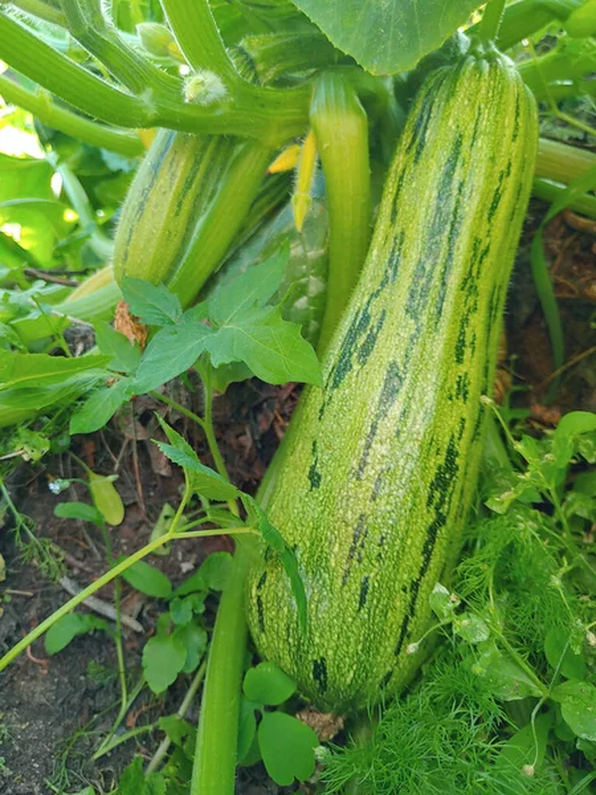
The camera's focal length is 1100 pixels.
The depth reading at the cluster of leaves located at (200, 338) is 47.5 centimeters.
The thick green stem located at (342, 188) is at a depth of 54.6 centimeters.
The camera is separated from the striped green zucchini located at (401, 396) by 50.3 centimeters.
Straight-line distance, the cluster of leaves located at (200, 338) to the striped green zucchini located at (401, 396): 9.7 centimeters.
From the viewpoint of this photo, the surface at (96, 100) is 49.6 centimeters away.
